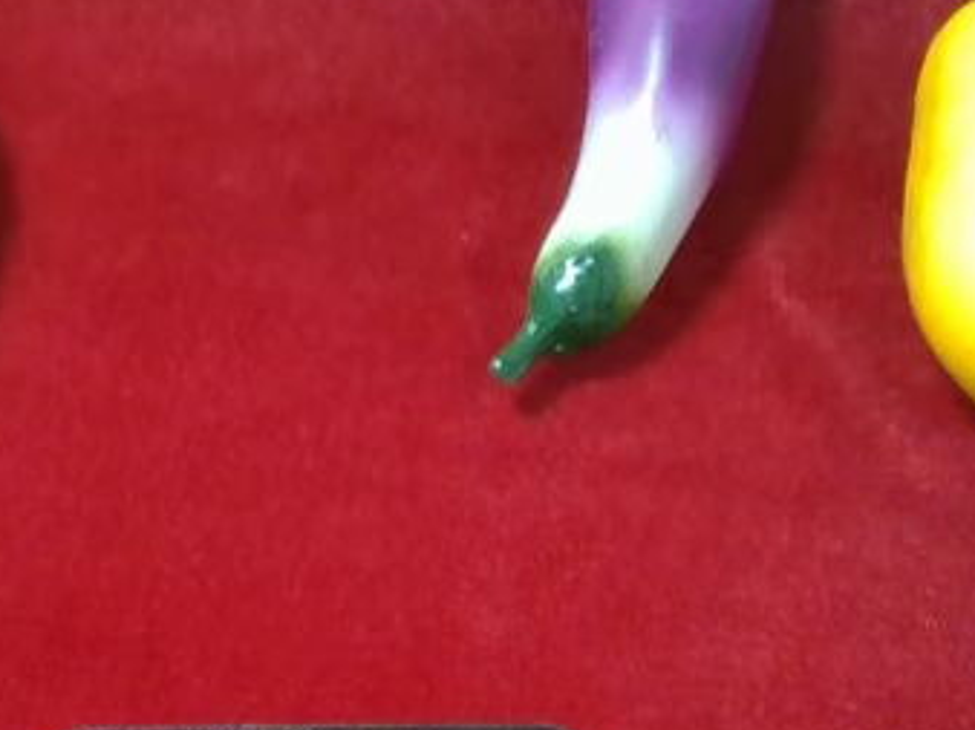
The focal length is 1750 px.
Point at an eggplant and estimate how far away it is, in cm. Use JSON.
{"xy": [662, 82], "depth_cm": 46.0}
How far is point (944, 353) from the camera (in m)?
0.44
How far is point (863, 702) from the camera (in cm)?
41.5
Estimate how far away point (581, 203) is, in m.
0.46
